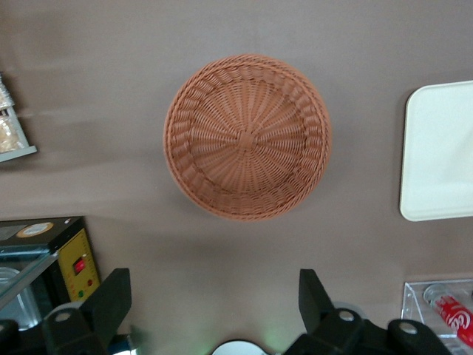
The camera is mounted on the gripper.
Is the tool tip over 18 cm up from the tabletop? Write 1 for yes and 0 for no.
1
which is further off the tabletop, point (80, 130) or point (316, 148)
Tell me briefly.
The one that's higher is point (316, 148).
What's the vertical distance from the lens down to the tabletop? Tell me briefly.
The camera is 55.2 cm above the tabletop.
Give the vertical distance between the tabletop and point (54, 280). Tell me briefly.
Measured up from the tabletop, point (54, 280) is at 12.8 cm.
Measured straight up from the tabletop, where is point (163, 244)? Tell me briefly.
Relative to the tabletop, the height of point (163, 244) is 0.0 cm.
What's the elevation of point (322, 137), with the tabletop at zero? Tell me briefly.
Point (322, 137) is 5.7 cm above the tabletop.
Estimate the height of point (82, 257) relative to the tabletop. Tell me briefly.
Point (82, 257) is 4.6 cm above the tabletop.
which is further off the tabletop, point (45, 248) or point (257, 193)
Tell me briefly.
The one that's higher is point (45, 248).
